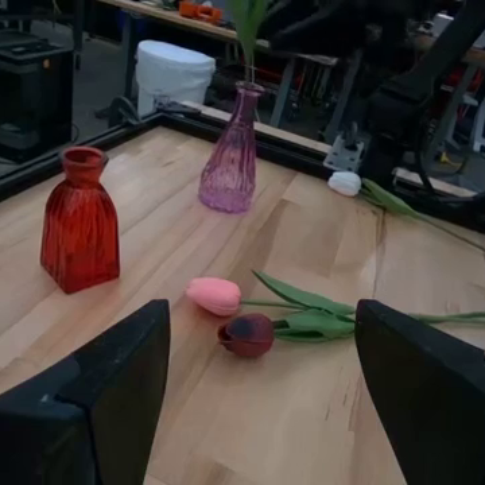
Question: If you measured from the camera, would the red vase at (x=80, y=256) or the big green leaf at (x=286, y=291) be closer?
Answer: red vase

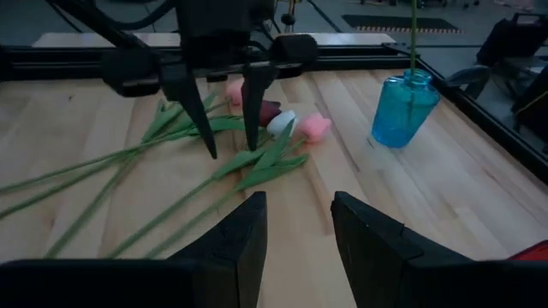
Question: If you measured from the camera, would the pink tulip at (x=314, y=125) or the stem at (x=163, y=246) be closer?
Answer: stem

